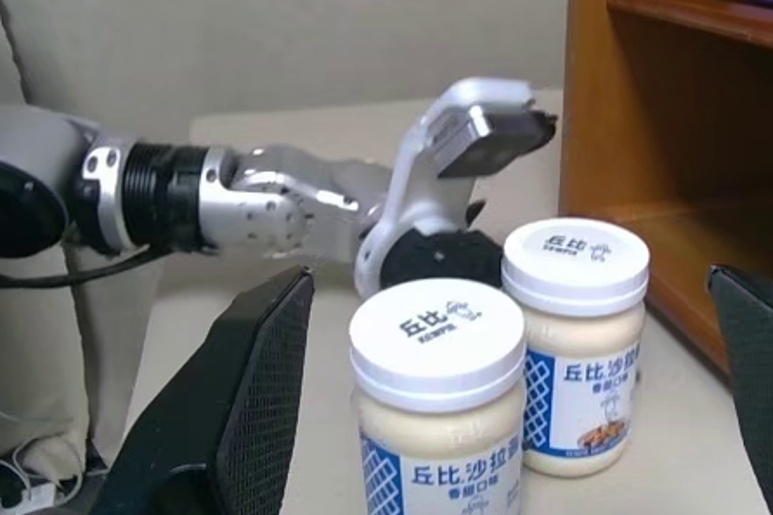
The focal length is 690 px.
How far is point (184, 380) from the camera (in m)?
0.077
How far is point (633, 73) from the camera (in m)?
0.391
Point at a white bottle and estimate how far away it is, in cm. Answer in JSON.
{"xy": [437, 345], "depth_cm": 20.2}
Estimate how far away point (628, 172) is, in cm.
41.8
